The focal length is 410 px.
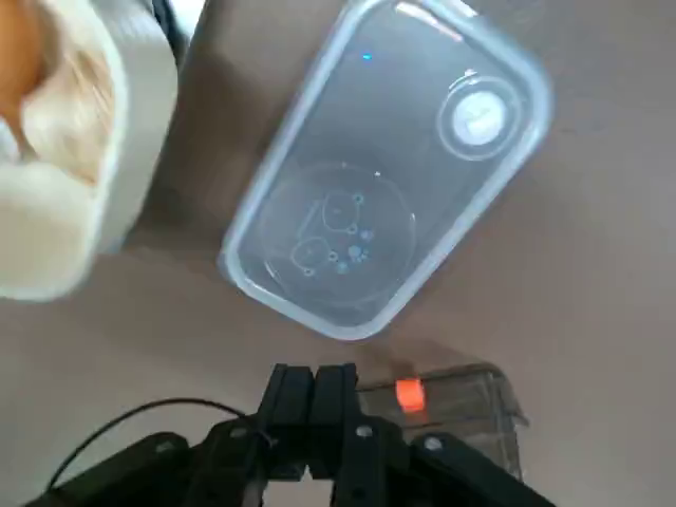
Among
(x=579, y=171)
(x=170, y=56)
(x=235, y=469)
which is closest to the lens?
(x=235, y=469)

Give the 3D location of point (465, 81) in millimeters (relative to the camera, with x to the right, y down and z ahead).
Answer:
(60, -85, 196)

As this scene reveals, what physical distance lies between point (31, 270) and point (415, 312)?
20.0cm

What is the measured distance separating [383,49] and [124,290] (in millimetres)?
217

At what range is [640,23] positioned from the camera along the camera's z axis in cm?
18.2

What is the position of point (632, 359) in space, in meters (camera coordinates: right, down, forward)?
(0.192, 0.067, 0.267)

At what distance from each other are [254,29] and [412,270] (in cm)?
15.4

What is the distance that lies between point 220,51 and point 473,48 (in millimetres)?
121

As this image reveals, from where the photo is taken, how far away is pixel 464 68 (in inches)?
7.63

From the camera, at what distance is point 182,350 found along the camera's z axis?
0.289 meters

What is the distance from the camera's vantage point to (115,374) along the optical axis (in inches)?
11.98

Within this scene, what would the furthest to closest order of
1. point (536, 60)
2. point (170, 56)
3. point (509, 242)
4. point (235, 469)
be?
point (509, 242) > point (536, 60) > point (170, 56) > point (235, 469)

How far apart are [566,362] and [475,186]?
0.144 metres

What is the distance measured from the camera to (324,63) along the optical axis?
0.647 ft

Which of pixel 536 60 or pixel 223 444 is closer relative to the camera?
pixel 223 444

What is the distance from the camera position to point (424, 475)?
94 mm

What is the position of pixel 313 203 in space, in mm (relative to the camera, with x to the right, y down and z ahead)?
(-16, -31, 231)

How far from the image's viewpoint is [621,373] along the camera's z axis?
27.3 cm

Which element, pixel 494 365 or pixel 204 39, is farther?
pixel 494 365

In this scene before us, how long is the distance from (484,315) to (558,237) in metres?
0.064

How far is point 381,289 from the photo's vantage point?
25.4 centimetres

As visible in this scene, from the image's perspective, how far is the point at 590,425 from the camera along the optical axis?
11.69 inches
